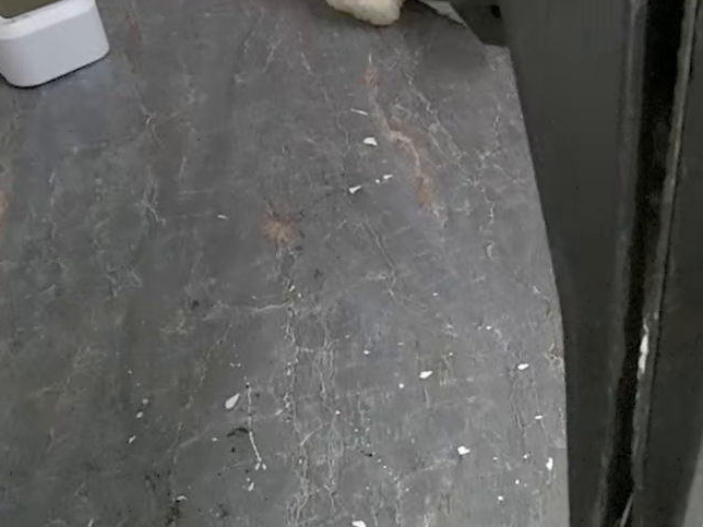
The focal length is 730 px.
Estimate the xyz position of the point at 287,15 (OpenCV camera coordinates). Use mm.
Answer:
(-46, -202, 676)

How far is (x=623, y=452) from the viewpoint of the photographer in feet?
0.297

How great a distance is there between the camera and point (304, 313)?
18.77 inches

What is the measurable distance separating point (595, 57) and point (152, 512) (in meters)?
0.380

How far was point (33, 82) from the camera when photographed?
647 mm

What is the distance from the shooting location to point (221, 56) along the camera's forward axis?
649 millimetres

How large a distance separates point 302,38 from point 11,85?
0.697 feet

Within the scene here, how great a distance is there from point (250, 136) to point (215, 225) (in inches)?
3.23

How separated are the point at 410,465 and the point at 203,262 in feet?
0.632

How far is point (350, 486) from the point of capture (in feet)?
1.327

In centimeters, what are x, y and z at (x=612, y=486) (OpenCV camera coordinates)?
(3.4, 2.7, 9.1)

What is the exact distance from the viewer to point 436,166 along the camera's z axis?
0.538 meters

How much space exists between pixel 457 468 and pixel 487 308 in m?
0.100

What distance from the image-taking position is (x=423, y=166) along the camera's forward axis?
54.0 centimetres

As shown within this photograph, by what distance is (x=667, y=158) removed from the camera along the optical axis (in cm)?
8.7

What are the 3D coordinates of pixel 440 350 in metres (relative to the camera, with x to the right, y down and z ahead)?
(0.056, 0.048, 0.443)

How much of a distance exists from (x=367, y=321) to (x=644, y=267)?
379mm

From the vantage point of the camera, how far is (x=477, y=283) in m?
0.470
